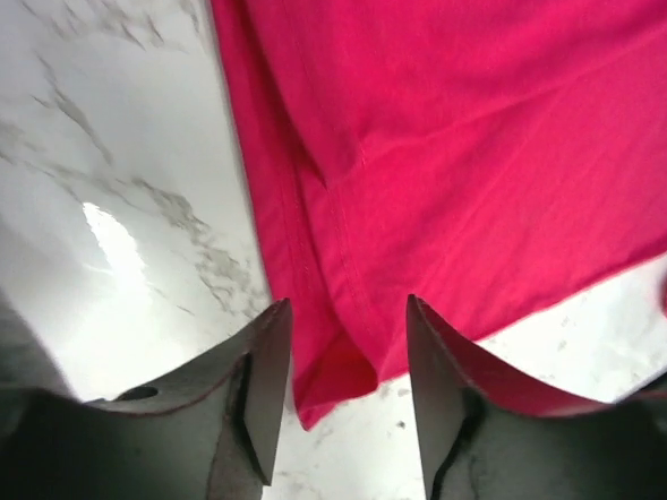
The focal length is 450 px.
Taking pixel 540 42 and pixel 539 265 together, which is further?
pixel 539 265

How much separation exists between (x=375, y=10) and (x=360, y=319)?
146mm

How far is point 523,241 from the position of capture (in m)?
0.28

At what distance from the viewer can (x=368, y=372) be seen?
230mm

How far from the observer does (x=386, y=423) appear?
309 millimetres

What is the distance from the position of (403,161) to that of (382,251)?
0.05m

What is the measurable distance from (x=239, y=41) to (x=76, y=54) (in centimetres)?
5.0

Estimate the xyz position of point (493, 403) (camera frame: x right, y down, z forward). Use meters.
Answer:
(0.023, 0.022, 0.063)

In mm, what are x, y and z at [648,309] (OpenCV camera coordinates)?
(307, 58, 417)

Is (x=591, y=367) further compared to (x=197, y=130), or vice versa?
(x=591, y=367)

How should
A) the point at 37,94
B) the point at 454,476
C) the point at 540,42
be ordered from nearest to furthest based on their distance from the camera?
the point at 454,476 → the point at 37,94 → the point at 540,42

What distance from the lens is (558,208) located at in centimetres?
27.6

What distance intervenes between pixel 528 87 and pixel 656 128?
14.0 centimetres

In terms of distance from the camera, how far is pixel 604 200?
0.29 metres

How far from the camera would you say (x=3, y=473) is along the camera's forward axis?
32mm

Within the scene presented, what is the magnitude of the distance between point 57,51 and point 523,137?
8.10 inches

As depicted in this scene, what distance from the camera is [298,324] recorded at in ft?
0.73

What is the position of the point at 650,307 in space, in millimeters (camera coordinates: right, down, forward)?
(311, 56, 419)

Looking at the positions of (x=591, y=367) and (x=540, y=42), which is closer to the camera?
(x=540, y=42)

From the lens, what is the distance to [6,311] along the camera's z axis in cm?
13.6

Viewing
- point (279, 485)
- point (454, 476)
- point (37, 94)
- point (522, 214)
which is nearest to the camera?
point (454, 476)

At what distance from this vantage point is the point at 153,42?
145mm

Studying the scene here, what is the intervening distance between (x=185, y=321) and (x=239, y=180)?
69mm
